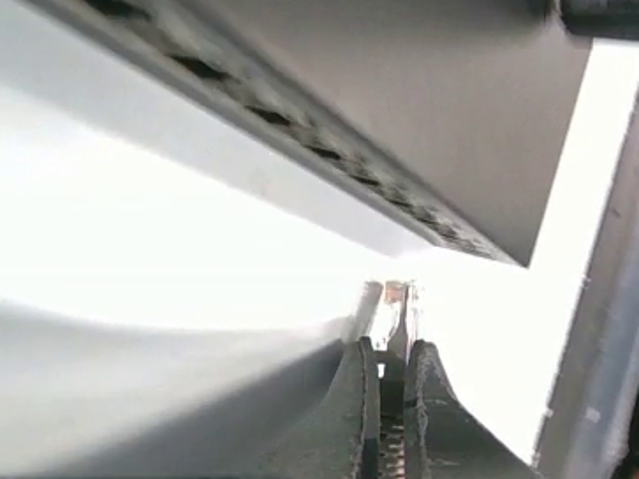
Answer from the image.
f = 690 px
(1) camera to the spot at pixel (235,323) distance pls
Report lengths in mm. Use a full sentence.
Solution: The distance between the lens and the spot at pixel (235,323) is 114 mm.
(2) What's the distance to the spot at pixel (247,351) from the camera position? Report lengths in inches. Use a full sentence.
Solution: Looking through the camera, the spot at pixel (247,351) is about 4.7 in away.
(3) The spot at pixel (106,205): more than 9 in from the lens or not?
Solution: no
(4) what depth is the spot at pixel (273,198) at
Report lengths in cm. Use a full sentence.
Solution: The estimated depth of the spot at pixel (273,198) from the camera is 11.7 cm.
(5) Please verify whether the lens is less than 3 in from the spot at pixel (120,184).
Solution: no
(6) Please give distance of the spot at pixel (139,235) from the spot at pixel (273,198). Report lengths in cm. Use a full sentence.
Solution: The direct distance between the spot at pixel (139,235) and the spot at pixel (273,198) works out to 2.9 cm.
